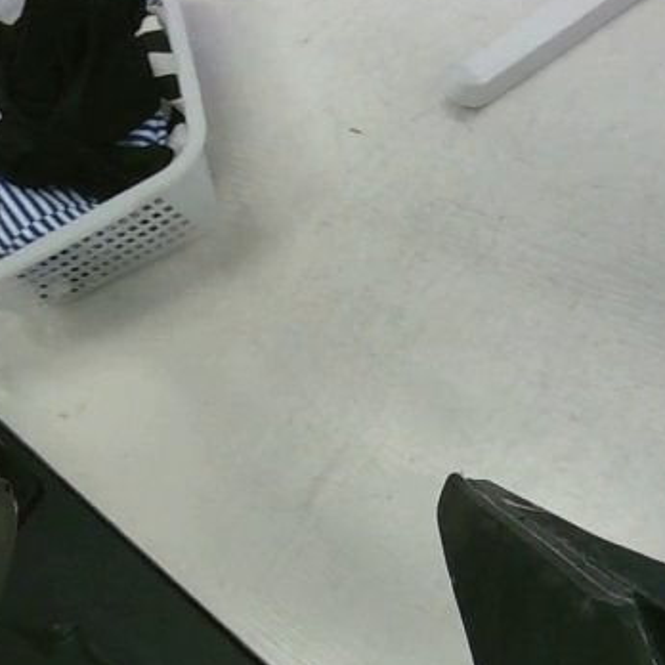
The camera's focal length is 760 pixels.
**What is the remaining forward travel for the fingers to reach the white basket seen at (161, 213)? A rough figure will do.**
36 cm.

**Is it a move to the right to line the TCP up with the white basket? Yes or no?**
No.

